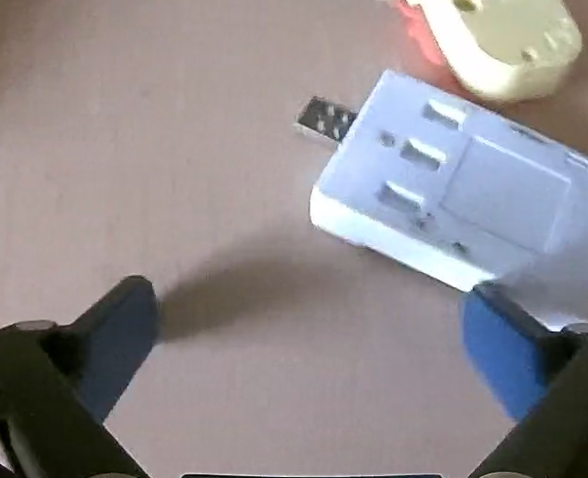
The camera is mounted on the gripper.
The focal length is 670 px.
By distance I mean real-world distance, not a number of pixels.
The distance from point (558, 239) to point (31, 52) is 174 mm.
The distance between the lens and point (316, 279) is 181 mm.
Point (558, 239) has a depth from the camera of 163 mm.
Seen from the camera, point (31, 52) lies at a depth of 209 mm.
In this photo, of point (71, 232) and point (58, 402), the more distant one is point (71, 232).
